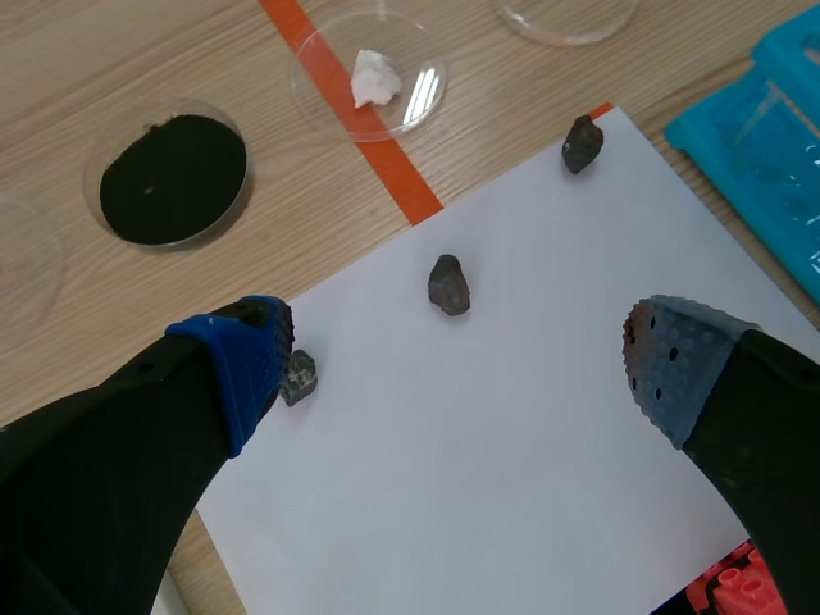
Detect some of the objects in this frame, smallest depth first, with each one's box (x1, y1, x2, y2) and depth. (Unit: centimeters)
- red plastic part: [687, 541, 787, 615], 21.3 cm
- dark brown rock: [279, 350, 318, 406], 22.6 cm
- white paper sheet: [199, 110, 820, 615], 23.7 cm
- dark brown rock: [428, 254, 470, 316], 23.9 cm
- dark brown rock: [562, 115, 603, 174], 25.6 cm
- petri dish: [0, 197, 63, 356], 26.7 cm
- petri dish: [83, 99, 252, 250], 27.3 cm
- dark green powder: [100, 115, 247, 246], 27.3 cm
- white rock: [351, 50, 401, 109], 27.4 cm
- petri dish: [291, 9, 447, 142], 29.3 cm

